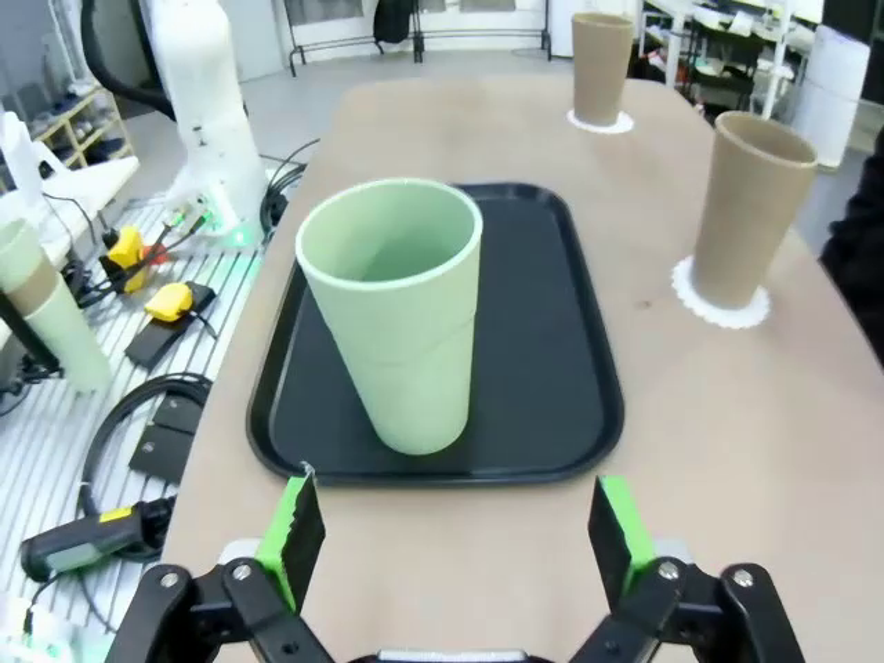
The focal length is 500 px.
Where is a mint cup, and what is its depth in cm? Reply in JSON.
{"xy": [388, 249], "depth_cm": 27.5}
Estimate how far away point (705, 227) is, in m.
0.368
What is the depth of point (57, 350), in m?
0.492
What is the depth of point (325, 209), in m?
0.241
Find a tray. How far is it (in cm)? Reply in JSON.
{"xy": [544, 399], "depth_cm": 34.5}
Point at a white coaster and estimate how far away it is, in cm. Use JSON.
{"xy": [732, 318], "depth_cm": 38.5}
